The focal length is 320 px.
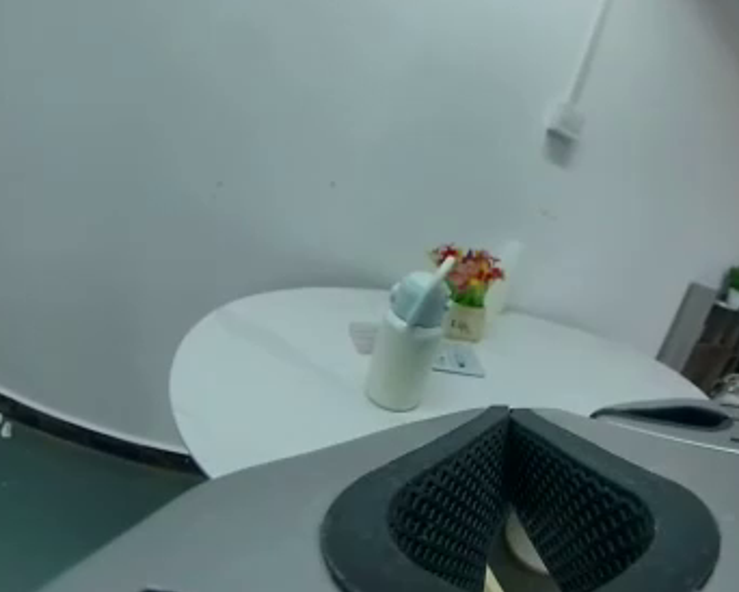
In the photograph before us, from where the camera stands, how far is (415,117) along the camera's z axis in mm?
687

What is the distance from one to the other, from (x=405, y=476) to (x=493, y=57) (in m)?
0.870

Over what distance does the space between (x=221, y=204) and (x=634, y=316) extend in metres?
1.397

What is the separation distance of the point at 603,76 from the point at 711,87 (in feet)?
2.080

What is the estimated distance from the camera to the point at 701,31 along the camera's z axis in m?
0.529

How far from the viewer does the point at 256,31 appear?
1.961ft

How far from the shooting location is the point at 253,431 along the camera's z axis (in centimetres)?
37.4

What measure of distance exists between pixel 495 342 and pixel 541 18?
0.848 meters

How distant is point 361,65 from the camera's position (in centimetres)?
63.7

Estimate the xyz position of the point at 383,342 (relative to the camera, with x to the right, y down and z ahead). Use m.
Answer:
(0.017, 0.059, 0.427)

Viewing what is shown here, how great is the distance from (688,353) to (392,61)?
1.595 m

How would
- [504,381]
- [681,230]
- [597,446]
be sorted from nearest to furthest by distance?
1. [597,446]
2. [504,381]
3. [681,230]

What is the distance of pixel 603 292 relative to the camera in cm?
93.0

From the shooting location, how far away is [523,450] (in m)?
0.092

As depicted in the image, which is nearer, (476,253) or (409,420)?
(409,420)

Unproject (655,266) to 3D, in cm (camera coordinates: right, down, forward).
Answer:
(106.6, -8.7, 91.4)

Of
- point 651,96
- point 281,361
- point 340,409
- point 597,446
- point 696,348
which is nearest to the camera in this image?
point 597,446

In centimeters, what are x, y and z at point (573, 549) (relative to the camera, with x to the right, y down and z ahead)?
(4.7, 7.2, 6.6)

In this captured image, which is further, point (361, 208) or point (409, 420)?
point (361, 208)

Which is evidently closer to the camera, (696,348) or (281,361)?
(281,361)

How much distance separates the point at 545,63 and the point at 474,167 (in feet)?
1.156

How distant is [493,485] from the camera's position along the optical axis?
3.75 inches

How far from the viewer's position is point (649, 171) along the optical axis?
0.758 m
